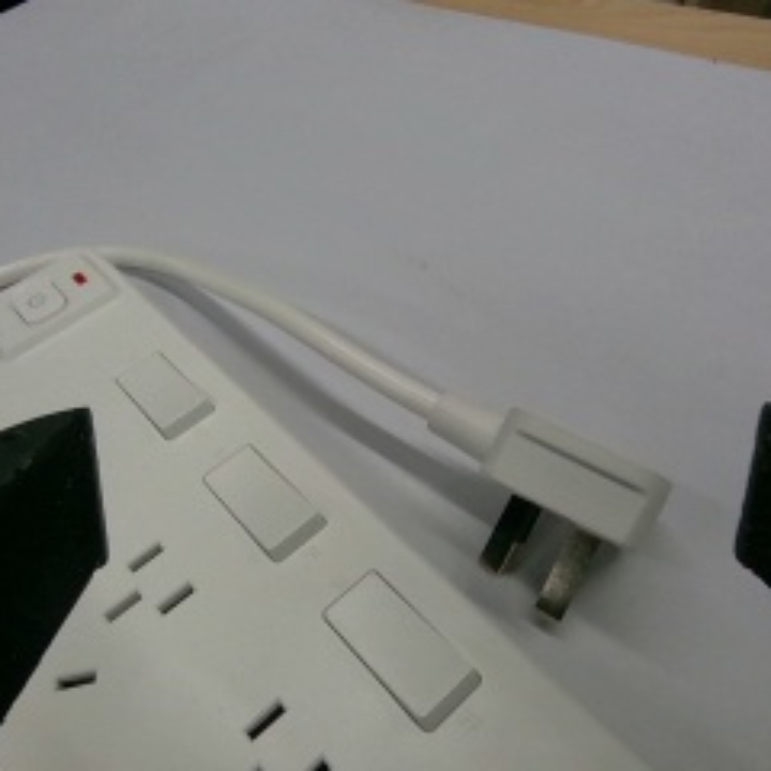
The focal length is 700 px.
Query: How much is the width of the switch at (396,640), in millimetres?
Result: around 13 millimetres
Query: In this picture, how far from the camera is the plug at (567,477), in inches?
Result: around 5.4 inches
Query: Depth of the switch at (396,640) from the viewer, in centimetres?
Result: around 12.8 centimetres
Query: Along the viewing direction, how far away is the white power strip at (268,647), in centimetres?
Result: around 13.0 centimetres
